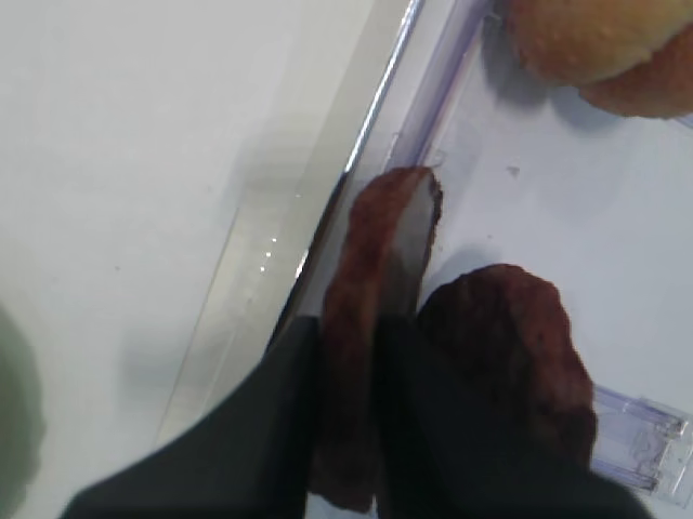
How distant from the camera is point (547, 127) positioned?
0.21 meters

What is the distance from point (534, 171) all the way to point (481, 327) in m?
0.09

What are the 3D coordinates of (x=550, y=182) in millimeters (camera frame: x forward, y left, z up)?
(208, -79, 24)

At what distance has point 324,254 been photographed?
190 mm

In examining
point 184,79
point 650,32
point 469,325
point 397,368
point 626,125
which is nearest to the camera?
point 397,368

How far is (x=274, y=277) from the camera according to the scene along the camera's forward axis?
0.612 ft

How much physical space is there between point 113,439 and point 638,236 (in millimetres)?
215

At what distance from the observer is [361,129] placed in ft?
0.62

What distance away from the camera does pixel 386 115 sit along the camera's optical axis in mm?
192

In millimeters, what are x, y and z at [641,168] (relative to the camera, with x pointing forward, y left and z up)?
(216, -118, 30)

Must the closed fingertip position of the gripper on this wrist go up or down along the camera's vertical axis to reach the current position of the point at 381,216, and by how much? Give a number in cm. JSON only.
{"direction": "up", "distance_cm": 3.1}

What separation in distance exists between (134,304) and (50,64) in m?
0.08

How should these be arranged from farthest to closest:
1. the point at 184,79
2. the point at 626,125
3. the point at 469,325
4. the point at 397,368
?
the point at 626,125, the point at 184,79, the point at 469,325, the point at 397,368

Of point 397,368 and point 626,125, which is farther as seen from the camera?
point 626,125

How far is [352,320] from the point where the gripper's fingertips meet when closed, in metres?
0.02

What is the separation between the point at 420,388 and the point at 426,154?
126mm

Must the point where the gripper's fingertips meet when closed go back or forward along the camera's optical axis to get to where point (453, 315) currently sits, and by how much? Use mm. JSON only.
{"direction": "forward", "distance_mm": 41}

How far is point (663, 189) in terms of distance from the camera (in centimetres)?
21.9

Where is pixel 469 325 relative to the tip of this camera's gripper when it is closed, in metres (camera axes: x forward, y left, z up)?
(0.029, -0.035, 0.001)

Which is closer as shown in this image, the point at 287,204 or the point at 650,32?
the point at 650,32

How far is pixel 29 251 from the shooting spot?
171 millimetres

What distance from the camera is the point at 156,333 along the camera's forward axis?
18.1cm

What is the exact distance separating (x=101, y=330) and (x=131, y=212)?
0.134 ft

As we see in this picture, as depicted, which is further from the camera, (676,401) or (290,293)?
(676,401)

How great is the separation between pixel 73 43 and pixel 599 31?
151 millimetres

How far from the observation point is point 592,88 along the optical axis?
0.547 feet

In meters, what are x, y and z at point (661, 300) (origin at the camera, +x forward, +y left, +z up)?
(0.225, -0.131, -0.024)
